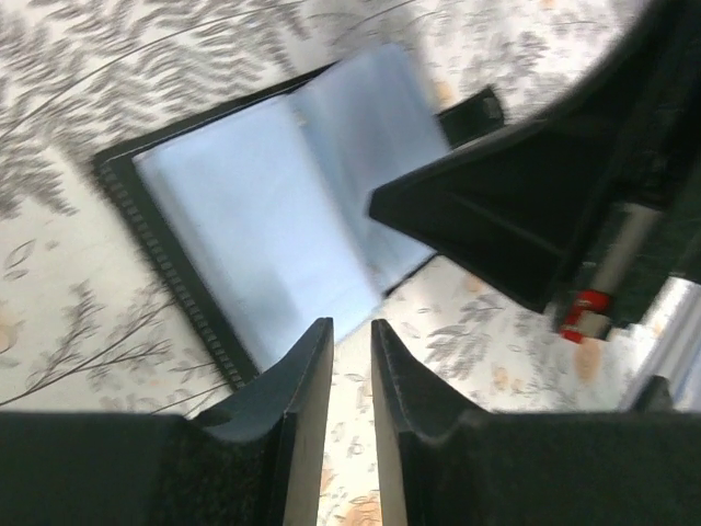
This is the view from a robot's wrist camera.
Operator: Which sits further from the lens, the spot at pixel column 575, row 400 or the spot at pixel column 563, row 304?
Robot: Looks like the spot at pixel column 575, row 400.
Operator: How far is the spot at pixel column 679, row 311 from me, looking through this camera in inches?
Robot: Approximately 18.2 in.
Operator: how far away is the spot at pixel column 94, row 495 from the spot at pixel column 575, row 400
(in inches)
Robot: That's roughly 14.0 in.
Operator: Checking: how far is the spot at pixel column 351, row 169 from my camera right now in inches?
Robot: Its depth is about 7.9 in.
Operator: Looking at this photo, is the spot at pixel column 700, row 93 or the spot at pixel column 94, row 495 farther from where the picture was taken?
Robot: The farther one is the spot at pixel column 700, row 93.
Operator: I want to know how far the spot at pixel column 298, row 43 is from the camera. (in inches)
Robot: Looks like 7.9 in.
